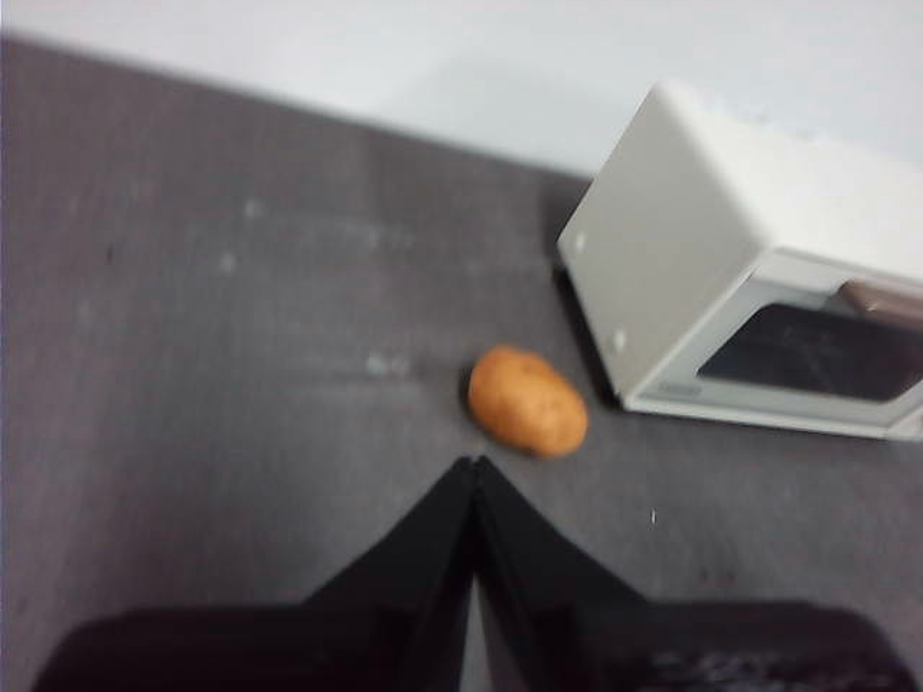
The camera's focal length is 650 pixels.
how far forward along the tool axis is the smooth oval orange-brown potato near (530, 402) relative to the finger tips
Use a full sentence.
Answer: The remaining forward travel before the fingers are even with the smooth oval orange-brown potato near (530, 402) is 30.6 centimeters.
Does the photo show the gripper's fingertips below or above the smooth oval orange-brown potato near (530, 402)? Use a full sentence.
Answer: In the photo, the gripper's fingertips are below the smooth oval orange-brown potato near (530, 402).
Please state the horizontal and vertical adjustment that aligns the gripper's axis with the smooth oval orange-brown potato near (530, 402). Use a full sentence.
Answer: The alignment correction needed for the smooth oval orange-brown potato near (530, 402) in gripper coordinates is 3.9 centimeters right and 12.4 centimeters down.
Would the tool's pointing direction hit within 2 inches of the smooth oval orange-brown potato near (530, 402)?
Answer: no
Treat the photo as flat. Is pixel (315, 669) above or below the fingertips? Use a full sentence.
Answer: Pixel (315, 669) appears below the fingertips in the photo.
